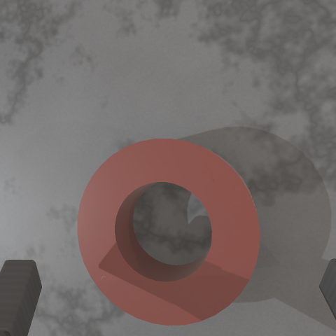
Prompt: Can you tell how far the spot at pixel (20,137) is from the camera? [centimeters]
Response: 14.2

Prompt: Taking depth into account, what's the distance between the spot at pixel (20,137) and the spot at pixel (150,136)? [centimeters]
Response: 5.8

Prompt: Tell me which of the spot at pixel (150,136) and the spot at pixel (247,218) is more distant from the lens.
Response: spot at pixel (150,136)

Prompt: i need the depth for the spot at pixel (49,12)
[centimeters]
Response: 13.9

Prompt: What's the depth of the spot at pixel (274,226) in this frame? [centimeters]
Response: 12.0

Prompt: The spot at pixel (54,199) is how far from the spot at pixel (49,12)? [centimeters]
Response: 7.7

